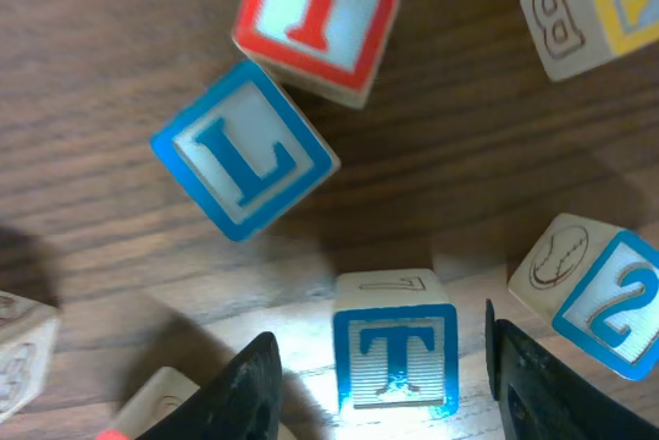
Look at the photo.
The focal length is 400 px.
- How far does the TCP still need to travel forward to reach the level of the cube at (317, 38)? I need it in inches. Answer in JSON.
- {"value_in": 0.9}
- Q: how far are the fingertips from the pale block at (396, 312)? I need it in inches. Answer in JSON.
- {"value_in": 0.5}
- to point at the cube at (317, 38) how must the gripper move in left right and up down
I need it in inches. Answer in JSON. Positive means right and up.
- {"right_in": -0.5, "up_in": 2.8}
